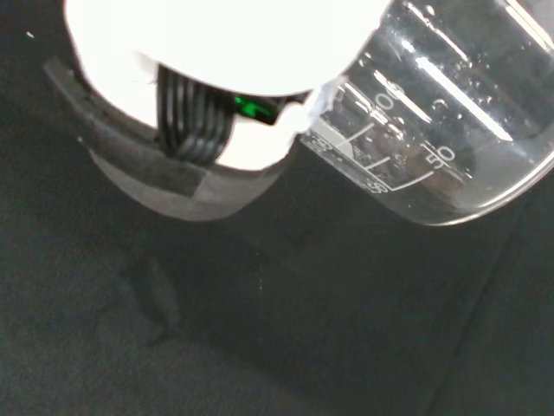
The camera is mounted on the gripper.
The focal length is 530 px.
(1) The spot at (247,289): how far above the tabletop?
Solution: about 0.000 metres
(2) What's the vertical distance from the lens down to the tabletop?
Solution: about 0.278 metres
